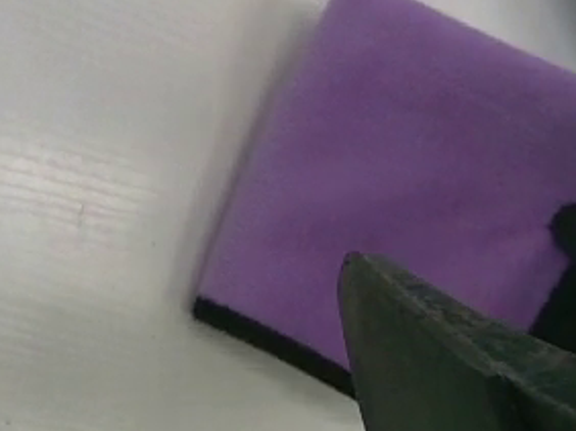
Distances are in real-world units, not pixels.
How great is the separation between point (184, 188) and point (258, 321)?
58 millimetres

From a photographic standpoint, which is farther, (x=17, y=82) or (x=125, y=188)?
(x=125, y=188)

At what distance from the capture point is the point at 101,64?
11.04 inches

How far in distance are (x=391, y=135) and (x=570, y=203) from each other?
2.71 inches

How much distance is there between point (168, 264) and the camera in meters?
0.30

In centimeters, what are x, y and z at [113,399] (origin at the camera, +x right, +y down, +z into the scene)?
(-6.4, 6.7, 28.8)

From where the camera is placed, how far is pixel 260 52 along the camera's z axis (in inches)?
12.80

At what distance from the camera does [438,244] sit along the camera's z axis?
1.033 ft

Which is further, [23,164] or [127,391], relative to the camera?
[127,391]

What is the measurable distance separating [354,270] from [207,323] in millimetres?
170

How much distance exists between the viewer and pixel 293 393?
1.117 ft

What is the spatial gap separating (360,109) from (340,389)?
114 mm

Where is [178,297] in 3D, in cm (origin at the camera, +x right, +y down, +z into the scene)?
(-4.2, 3.0, 30.4)

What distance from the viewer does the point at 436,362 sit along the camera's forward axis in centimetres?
10.9

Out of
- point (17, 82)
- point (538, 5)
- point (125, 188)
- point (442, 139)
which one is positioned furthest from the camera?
point (538, 5)

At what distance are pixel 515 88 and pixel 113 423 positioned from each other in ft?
0.62

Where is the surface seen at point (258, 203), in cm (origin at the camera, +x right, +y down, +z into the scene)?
(-1.2, -0.6, 30.9)

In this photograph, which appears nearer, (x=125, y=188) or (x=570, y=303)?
(x=125, y=188)

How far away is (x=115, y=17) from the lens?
28.4 centimetres

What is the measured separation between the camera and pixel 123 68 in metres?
0.29

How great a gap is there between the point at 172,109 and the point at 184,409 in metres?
0.12

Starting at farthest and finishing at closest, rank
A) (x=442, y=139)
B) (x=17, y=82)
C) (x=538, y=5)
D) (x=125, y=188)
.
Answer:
(x=538, y=5) > (x=442, y=139) > (x=125, y=188) > (x=17, y=82)

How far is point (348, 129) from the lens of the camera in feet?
1.01
